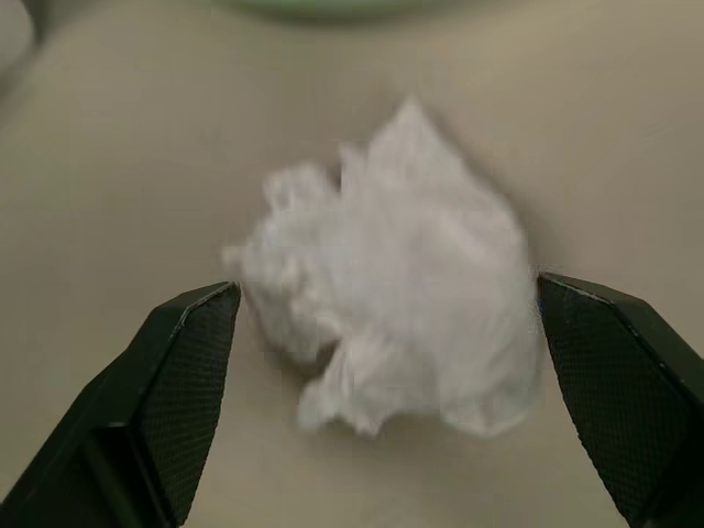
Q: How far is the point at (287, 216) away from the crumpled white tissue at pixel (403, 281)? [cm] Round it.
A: Somewhere around 3 cm.
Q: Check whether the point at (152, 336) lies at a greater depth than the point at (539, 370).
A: nope
